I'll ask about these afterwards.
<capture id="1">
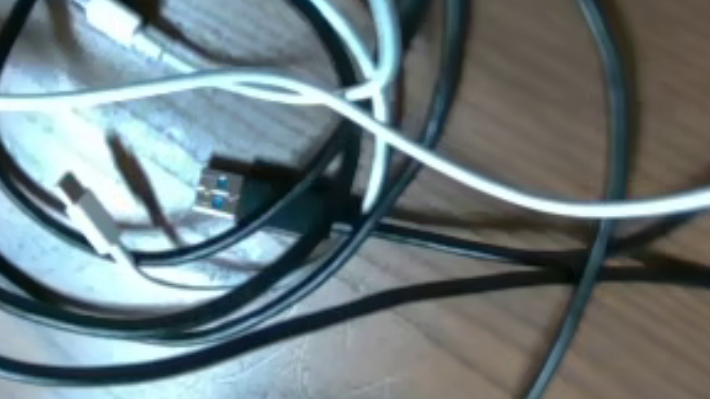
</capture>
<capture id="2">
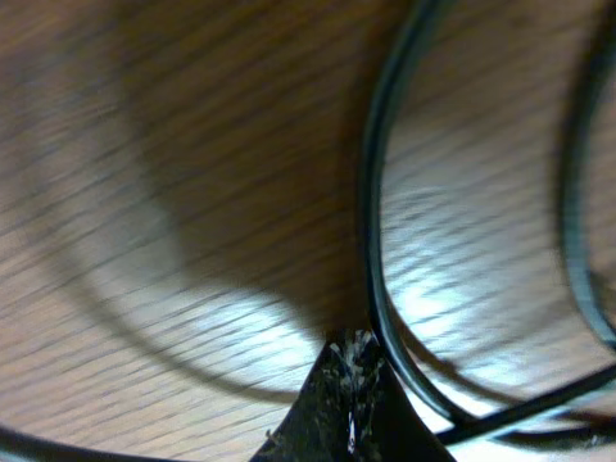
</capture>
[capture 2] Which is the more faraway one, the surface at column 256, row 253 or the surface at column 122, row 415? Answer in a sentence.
The farther one is the surface at column 122, row 415.
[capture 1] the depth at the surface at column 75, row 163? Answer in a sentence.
It's about 23.0 cm away.
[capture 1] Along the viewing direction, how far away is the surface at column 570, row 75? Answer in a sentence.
I'd estimate 21.0 cm.
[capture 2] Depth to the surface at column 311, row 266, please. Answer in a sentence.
It's about 8.4 cm away.
